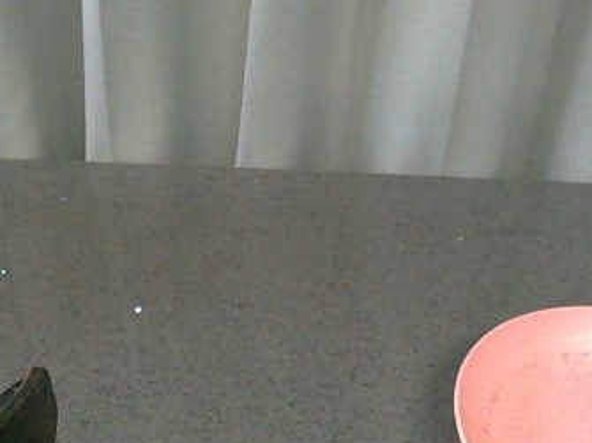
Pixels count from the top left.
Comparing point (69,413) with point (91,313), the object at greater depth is point (91,313).
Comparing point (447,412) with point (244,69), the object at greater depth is point (244,69).
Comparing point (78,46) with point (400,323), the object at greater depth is point (78,46).
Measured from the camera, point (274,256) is 0.58 m away.
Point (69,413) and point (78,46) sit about 0.39 m from each other.
